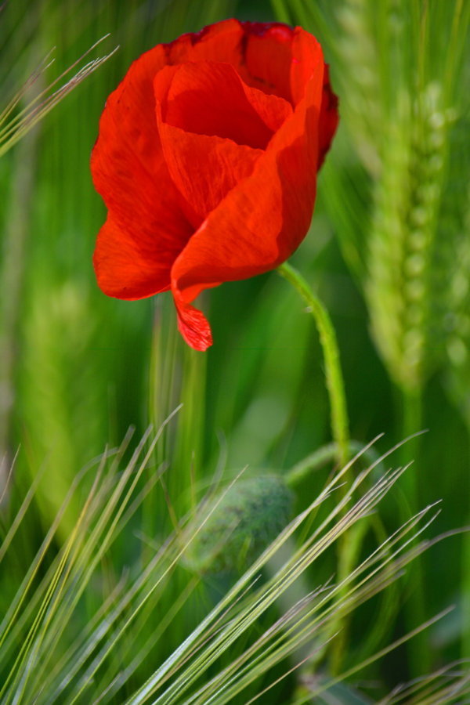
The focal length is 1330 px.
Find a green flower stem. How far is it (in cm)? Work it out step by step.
Position in the image: (337, 434)
Edge pixels: (290, 265), (340, 669)
Apparent size = √((340 - 290)² + (669 - 265)²) = 407 px
Actual size ≈ 7.3 cm
Distance from the camera = focal length · actual size / apparent size = 1330 · 7.3 / 407 = 23.9 cm
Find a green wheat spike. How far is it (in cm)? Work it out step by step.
Position in the image: (410, 238)
Edge pixels: (401, 386), (429, 83)
Apparent size = √((429 - 401)² + (386 - 83)²) = 304 px
Actual size ≈ 6.1 cm
Distance from the camera = focal length · actual size / apparent size = 1330 · 6.1 / 304 = 26.7 cm
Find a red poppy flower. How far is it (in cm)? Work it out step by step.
Position in the image: (209, 163)
Edge pixels: (141, 297), (280, 24)
Apparent size = √((280 - 141)² + (297 - 24)²) = 306 px
Actual size ≈ 5.5 cm
Distance from the camera = focal length · actual size / apparent size = 1330 · 5.5 / 306 = 23.9 cm
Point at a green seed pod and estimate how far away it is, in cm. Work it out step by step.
Position in the image: (240, 525)
Edge pixels: (190, 569), (285, 483)
Apparent size = √((285 - 190)² + (569 - 483)²) = 128 px
Actual size ≈ 2.3 cm
Distance from the camera = focal length · actual size / apparent size = 1330 · 2.3 / 128 = 23.9 cm
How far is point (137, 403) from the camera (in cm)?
30.1
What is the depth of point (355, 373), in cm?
30.5
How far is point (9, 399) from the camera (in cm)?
30.3
